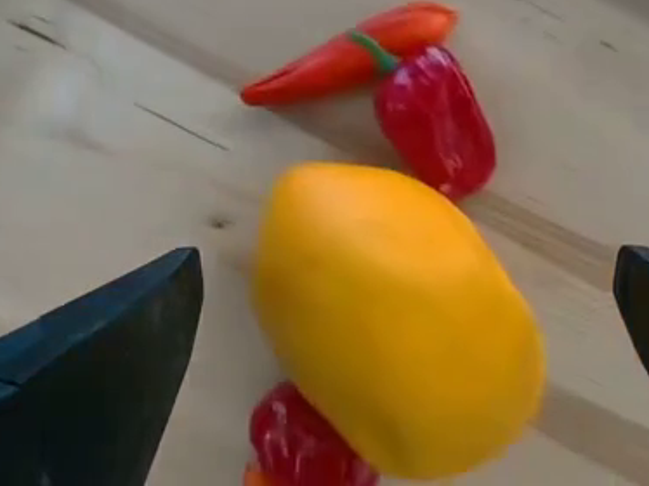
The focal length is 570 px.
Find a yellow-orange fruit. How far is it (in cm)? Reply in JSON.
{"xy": [398, 321], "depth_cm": 10.4}
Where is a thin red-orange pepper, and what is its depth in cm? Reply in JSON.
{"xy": [347, 58], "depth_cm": 14.2}
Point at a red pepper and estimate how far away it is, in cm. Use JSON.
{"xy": [434, 118], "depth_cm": 13.6}
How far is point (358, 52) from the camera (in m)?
0.14
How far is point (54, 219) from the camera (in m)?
0.15
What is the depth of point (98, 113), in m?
0.15
